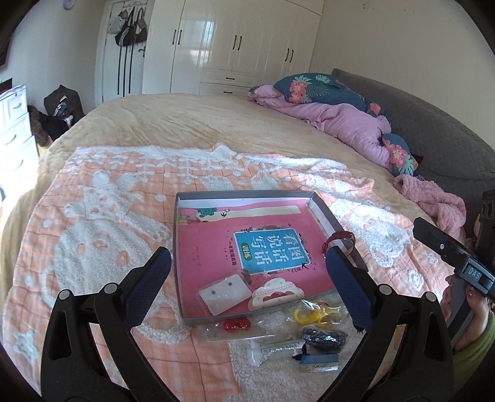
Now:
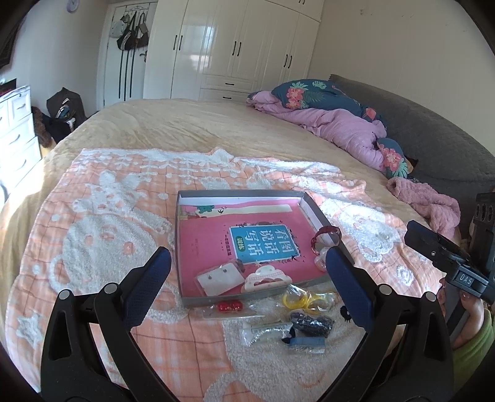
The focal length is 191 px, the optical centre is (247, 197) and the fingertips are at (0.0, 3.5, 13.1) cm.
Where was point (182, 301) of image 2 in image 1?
[183, 319]
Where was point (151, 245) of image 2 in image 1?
[148, 255]
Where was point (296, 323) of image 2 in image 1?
[309, 340]
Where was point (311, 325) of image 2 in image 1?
[324, 341]
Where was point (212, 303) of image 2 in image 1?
[217, 321]
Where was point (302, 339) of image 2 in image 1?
[315, 357]
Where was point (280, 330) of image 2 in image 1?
[291, 348]
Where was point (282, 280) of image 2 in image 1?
[294, 293]
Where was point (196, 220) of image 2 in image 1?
[197, 224]
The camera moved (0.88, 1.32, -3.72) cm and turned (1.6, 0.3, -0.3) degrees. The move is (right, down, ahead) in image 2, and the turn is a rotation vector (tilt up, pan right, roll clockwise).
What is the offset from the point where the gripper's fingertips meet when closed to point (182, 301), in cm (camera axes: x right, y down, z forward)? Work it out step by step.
In image 1: (183, 319)
Lens distortion: too large to triangulate
Depth ≈ 21.1 cm
Right of the camera ≈ -8.4 cm
Down from the camera ≈ 13.6 cm
Offset = (right, down, depth) - fingertips = (-8.4, 13.6, 21.1) - (0.0, 3.5, 13.1) = (-8.4, 10.1, 8.0) cm
Is that point where the fingertips would close? no
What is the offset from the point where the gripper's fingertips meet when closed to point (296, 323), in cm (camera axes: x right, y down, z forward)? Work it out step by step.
In image 1: (309, 340)
Lens distortion: too large to triangulate
Depth ≈ 21.5 cm
Right of the camera ≈ 6.8 cm
Down from the camera ≈ 17.5 cm
Offset = (right, down, depth) - fingertips = (6.8, 17.5, 21.5) - (0.0, 3.5, 13.1) = (6.8, 14.0, 8.4) cm
Is that point where the fingertips would close? no
